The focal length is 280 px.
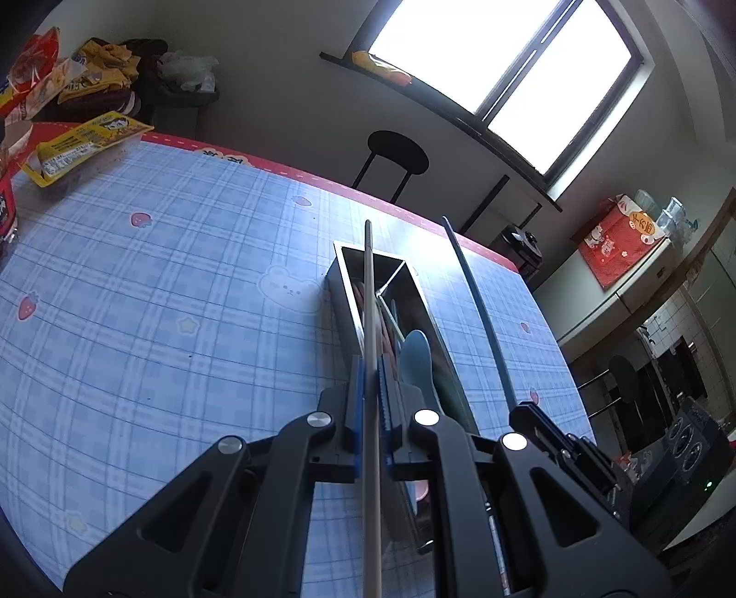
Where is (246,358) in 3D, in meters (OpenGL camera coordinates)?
(-0.095, -0.050, -0.205)

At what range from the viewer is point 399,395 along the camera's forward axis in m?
0.09

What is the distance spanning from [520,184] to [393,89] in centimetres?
85.5

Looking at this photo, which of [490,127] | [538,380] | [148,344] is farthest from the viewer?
[490,127]

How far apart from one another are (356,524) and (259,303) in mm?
202

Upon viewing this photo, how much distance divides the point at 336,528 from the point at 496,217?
1618 millimetres

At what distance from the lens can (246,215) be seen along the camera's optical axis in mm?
309

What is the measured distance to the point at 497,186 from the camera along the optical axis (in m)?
1.29

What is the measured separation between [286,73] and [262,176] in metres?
0.78

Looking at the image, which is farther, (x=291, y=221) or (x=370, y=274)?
(x=291, y=221)

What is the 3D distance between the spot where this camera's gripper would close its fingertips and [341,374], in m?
0.12

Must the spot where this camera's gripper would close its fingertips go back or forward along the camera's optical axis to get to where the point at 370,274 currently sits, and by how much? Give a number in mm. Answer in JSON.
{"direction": "forward", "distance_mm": 52}

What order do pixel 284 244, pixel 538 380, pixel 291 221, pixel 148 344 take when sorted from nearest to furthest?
pixel 148 344, pixel 284 244, pixel 291 221, pixel 538 380

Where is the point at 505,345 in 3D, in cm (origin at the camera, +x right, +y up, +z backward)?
(21.5, -7.9, -40.2)

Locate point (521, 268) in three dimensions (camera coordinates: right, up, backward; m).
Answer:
(0.734, 0.125, -1.214)

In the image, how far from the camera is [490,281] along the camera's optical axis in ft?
1.71

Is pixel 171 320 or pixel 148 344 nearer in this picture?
pixel 148 344

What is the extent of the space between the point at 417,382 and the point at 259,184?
33.3cm

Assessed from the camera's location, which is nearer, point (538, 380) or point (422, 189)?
point (538, 380)

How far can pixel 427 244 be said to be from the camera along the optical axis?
483 mm

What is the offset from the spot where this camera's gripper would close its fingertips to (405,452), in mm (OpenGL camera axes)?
(11, -8, 62)

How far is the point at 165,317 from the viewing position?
0.610 ft

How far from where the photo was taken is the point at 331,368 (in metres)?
0.24

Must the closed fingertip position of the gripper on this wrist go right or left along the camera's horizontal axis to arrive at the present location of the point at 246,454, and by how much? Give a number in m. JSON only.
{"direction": "left", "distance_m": 0.033}

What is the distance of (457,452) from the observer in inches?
2.48

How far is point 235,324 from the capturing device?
0.718ft

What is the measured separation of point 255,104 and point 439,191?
935 millimetres
